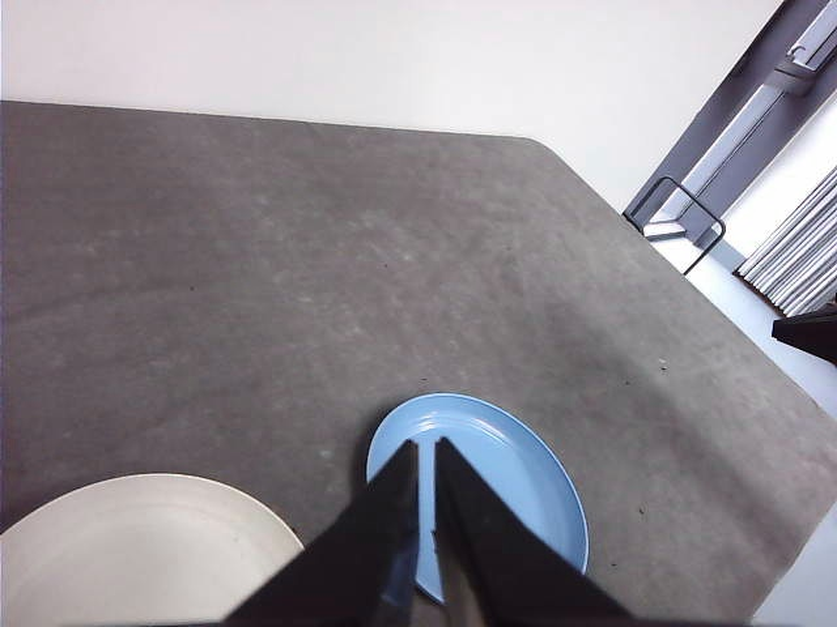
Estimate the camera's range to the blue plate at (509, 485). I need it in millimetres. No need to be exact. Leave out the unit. 534
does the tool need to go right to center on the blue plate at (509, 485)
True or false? True
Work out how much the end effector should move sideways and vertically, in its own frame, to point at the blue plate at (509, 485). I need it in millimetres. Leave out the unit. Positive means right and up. 72, -260
